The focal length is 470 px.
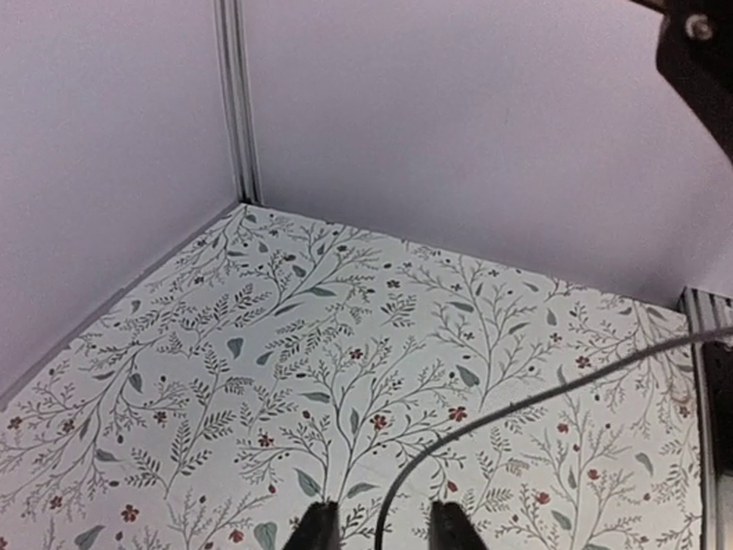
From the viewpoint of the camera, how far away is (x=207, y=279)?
0.604 meters

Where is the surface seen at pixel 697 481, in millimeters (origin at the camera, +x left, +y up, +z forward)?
(-313, -196, 343)

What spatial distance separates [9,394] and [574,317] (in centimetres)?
69.5

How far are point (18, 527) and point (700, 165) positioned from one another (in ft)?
2.793

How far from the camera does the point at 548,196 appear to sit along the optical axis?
607 mm

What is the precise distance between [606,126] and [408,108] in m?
0.267

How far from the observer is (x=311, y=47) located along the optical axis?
629mm

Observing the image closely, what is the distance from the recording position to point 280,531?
336 mm

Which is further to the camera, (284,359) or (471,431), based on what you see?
(284,359)

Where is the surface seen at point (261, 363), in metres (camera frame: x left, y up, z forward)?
(0.111, -0.093, 0.484)

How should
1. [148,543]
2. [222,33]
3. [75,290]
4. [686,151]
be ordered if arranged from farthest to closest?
[222,33], [75,290], [686,151], [148,543]

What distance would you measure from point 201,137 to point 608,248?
62.9 centimetres

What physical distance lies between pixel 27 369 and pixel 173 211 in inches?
12.50

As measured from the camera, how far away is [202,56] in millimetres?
633

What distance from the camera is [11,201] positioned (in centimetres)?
42.0

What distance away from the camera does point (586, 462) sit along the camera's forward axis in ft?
1.240

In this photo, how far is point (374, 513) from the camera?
35.0cm

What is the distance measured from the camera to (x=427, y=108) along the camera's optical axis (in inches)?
24.10

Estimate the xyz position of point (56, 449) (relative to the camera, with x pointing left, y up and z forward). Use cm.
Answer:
(31.2, -17.2, 38.1)

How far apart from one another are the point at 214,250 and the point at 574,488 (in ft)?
1.800

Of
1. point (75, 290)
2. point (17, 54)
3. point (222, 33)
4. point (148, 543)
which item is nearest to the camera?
point (148, 543)

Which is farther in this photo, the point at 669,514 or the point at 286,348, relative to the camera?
the point at 286,348
